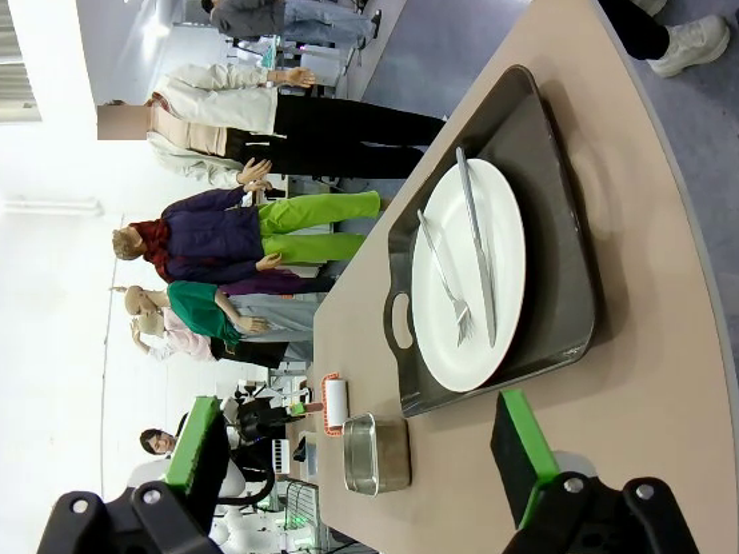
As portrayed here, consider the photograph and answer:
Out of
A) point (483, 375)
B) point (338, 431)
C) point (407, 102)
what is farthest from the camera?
point (407, 102)

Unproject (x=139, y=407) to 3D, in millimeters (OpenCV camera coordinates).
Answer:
(-2198, 1249, 4160)

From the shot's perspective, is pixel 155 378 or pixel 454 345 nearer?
pixel 454 345

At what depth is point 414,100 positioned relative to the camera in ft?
8.947

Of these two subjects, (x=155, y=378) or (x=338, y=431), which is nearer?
(x=338, y=431)

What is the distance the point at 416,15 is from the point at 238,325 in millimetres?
2170

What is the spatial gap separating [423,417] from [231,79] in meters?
1.992

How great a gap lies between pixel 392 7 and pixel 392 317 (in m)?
3.176

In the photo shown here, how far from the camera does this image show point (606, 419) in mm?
334

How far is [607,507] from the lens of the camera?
3.50 inches

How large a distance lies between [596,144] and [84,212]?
17.137 feet

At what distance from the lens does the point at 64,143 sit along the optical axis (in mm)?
4526

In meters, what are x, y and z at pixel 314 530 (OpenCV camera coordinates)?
(-0.266, 1.222, 2.108)

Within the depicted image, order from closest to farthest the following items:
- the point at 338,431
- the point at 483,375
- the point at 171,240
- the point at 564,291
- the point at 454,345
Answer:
the point at 564,291
the point at 483,375
the point at 454,345
the point at 338,431
the point at 171,240

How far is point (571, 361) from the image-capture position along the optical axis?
346 mm

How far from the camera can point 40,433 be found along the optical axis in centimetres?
372.6

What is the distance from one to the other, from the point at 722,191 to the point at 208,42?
6.000m

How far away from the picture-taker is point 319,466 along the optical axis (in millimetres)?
1228

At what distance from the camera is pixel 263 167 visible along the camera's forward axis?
223.1 centimetres

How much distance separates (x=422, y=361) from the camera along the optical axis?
2.173ft

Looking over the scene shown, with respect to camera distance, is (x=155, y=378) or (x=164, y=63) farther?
(x=164, y=63)

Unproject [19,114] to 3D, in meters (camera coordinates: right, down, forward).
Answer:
(-4.007, -1.868, 4.293)

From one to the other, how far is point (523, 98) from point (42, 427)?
4.943 metres
